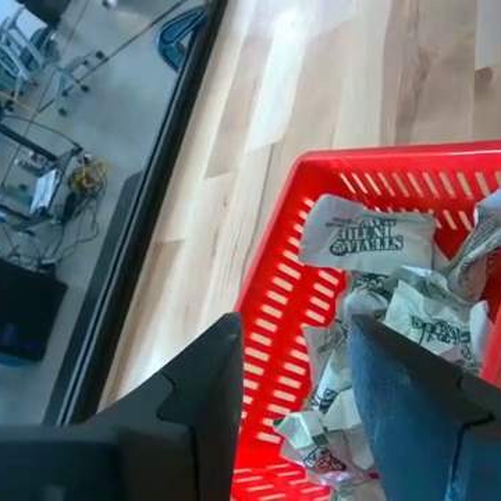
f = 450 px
**Do you need to move left to be aligned with the red basket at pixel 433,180?
A) Yes
B) No**
B

**How would the gripper need to translate, in its own coordinates, for its tips to touch the crinkled packet at pixel 500,210?
A) 8.0cm to the left / 1.4cm up / 6.5cm forward
B) 8.0cm to the right / 1.4cm up / 6.5cm forward**
B

**Looking at the wrist feed, should the fingers be moved up or down to point at the red basket?
A) up
B) down**
A

**Please estimate how far the red basket lies ahead of the gripper tips along its pointing axis.
A) 15.7cm
B) 8.2cm**
B

